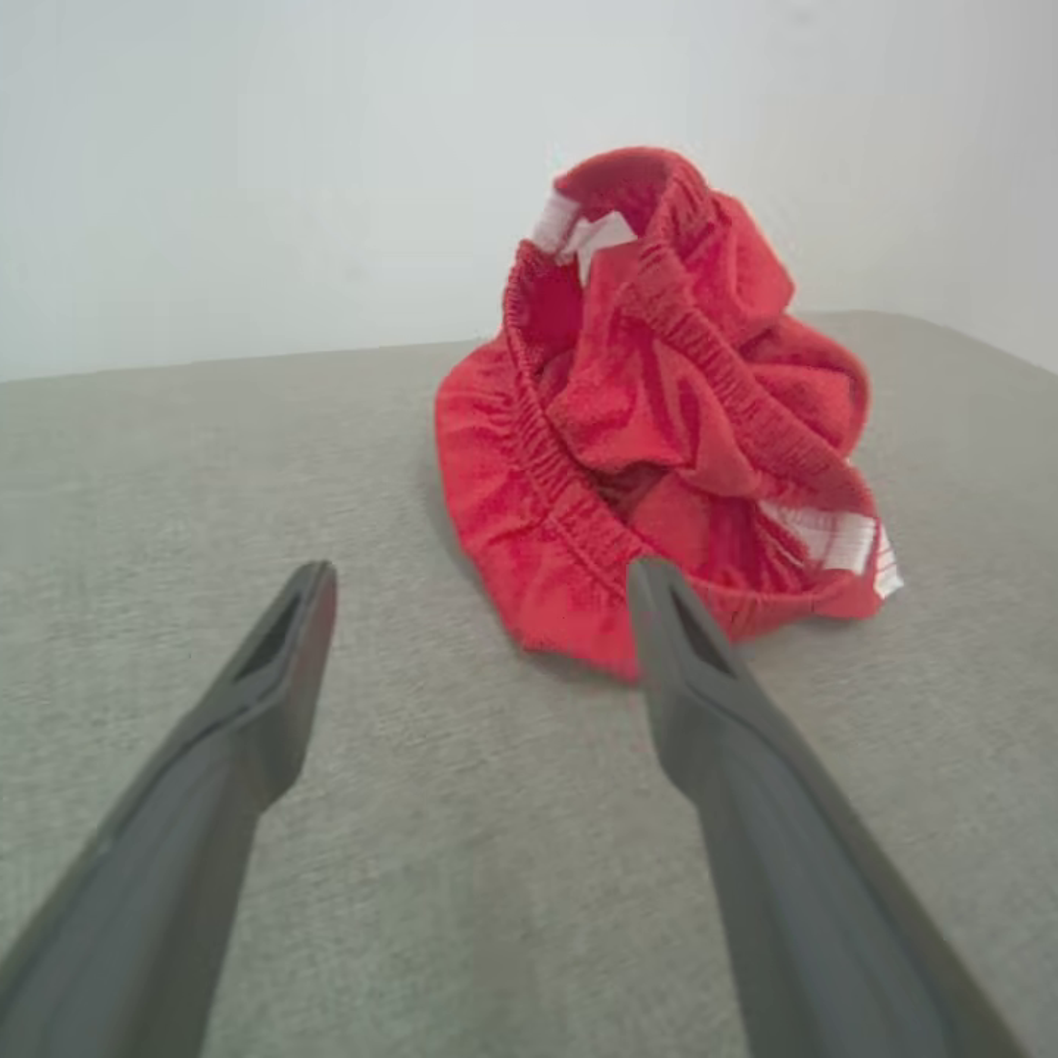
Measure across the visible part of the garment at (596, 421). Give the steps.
Physical size ≈ 13.4 cm
Edge pixels: (441, 462), (849, 355)
Apparent size = √((849 − 441)² + (462 − 355)²) = 422 px
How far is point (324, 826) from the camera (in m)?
0.176
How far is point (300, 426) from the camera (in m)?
0.324
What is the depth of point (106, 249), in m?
0.501
